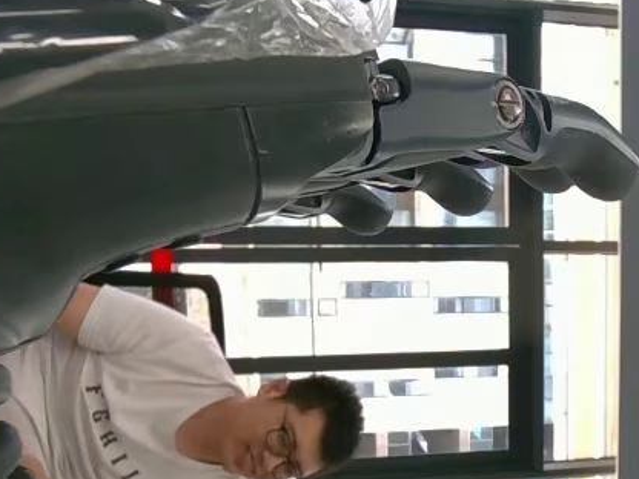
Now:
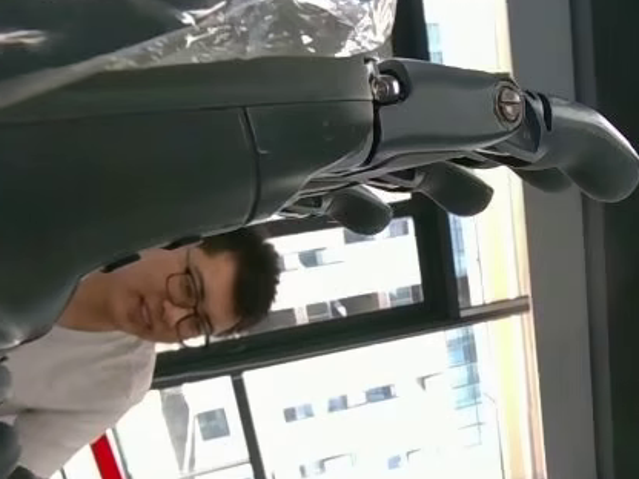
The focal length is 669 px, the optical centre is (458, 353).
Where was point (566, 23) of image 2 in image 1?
out of view
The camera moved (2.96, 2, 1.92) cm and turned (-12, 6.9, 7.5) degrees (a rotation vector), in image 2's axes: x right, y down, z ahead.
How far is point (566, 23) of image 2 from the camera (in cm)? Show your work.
Match in image 1: out of view, so can't triangulate
Depth ≈ 270.1 cm
